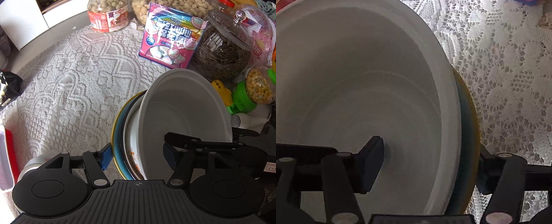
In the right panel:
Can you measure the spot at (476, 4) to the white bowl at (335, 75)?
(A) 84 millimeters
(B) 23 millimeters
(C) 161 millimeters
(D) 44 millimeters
(C) 161 millimeters
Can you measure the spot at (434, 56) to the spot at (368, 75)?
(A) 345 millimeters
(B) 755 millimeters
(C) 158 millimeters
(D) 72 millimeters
(D) 72 millimeters
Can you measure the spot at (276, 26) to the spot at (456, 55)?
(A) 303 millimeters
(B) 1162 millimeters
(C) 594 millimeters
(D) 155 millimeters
(D) 155 millimeters
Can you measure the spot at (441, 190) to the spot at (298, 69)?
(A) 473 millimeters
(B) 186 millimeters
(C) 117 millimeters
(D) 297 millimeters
(C) 117 millimeters
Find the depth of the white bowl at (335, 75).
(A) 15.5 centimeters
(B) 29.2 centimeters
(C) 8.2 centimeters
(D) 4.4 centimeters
(A) 15.5 centimeters
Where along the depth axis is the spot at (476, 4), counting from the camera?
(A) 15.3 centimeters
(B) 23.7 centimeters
(B) 23.7 centimeters
